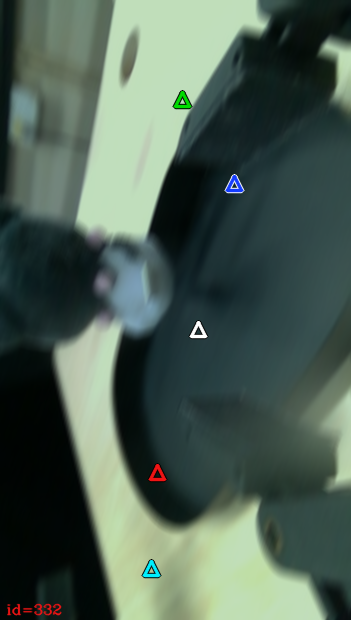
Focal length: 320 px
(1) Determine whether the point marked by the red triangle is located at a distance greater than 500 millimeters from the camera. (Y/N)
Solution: N.
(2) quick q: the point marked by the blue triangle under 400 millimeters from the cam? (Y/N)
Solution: Y.
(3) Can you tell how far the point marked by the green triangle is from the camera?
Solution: It's roughly 258 millimeters from the lens.
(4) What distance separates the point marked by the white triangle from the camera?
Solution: It's 237 millimeters away.
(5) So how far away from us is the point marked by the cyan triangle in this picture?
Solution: Depth: 305 millimeters.
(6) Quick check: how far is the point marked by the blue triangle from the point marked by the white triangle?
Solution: Straight line: 103 millimeters.
